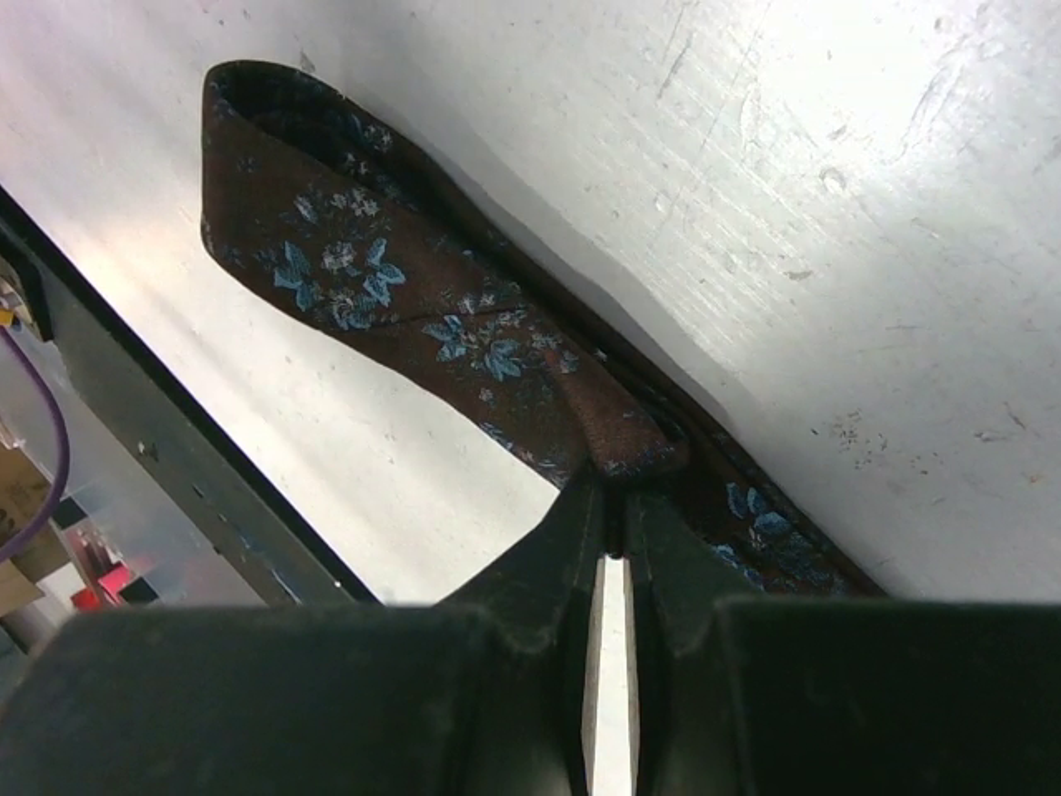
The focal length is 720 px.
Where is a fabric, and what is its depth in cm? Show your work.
Pixel: (347, 232)
Edges: (204, 132), (856, 567)
Apparent size = sqrt((856 - 204)**2 + (567 - 132)**2) = 784 px
True size ~ 14.7 cm
Depth = focal length * true size / apparent size = 720 * 14.7 / 784 = 13.5 cm
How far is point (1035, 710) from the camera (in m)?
0.031
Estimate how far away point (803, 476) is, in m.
0.132
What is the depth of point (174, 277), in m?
0.269
